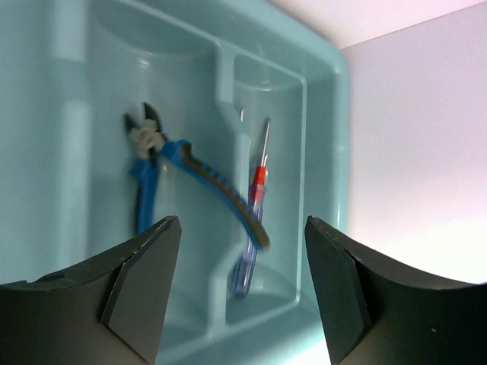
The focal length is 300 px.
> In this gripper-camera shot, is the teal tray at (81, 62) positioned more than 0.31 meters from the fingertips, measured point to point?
nope
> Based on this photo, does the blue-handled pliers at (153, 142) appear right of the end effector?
nope
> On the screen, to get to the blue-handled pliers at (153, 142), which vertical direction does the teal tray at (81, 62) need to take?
down
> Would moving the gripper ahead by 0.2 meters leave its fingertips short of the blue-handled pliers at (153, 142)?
nope
